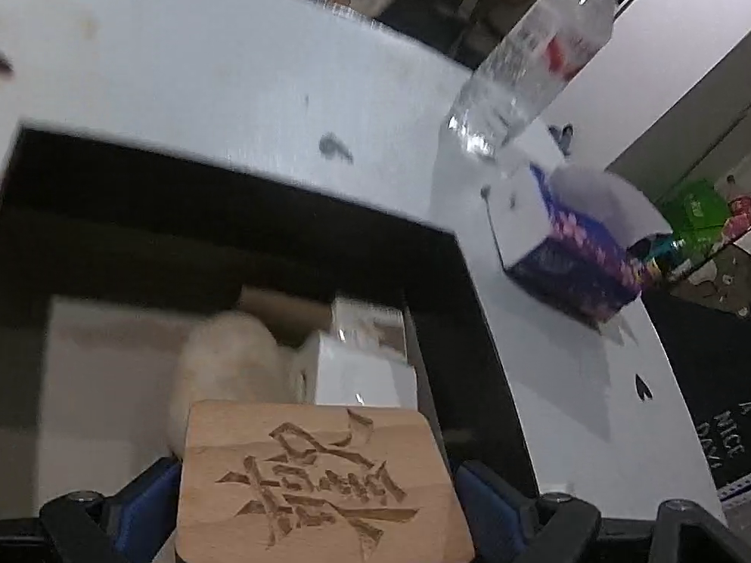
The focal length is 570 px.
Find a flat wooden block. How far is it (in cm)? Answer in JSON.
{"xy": [323, 497], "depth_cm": 12.5}
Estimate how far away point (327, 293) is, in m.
0.270
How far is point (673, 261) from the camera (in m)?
1.472
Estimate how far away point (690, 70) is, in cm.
125.7
